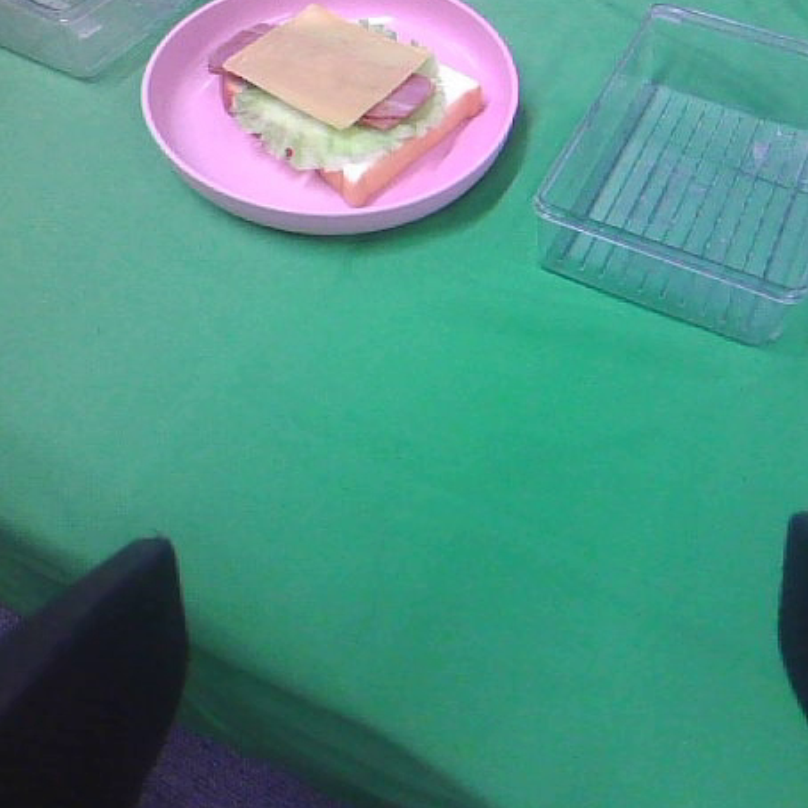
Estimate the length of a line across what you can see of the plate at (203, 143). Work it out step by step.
Physical size ≈ 19.9 cm
Edge pixels: (143, 103), (517, 103)
Size in the image = 517 - 143 = 374 px
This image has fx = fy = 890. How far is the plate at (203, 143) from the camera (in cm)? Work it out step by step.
Distance = focal length * physical size / size in the image = 890 * 19.9 / 374 = 47.4 cm
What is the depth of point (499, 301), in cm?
44.7
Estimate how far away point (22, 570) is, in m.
0.39
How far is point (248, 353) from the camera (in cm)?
42.2
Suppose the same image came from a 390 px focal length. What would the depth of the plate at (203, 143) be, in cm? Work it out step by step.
Distance = focal length * physical size / size in the image = 390 * 19.9 / 374 = 20.8 cm
